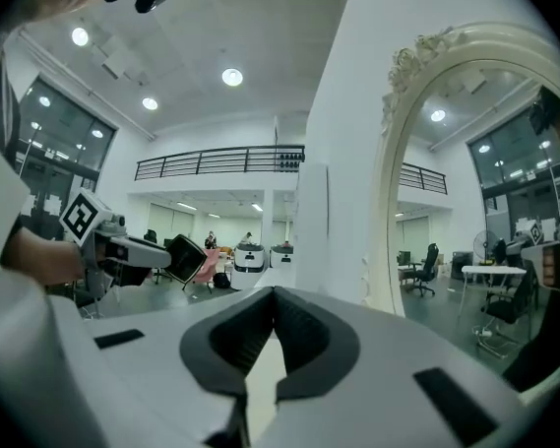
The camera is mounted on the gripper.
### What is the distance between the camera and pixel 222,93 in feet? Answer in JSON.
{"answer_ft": 10.3}

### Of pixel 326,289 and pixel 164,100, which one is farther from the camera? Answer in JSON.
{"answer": "pixel 164,100"}

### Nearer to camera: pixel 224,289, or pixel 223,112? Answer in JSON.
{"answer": "pixel 224,289"}

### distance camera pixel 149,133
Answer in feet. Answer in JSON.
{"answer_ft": 12.8}

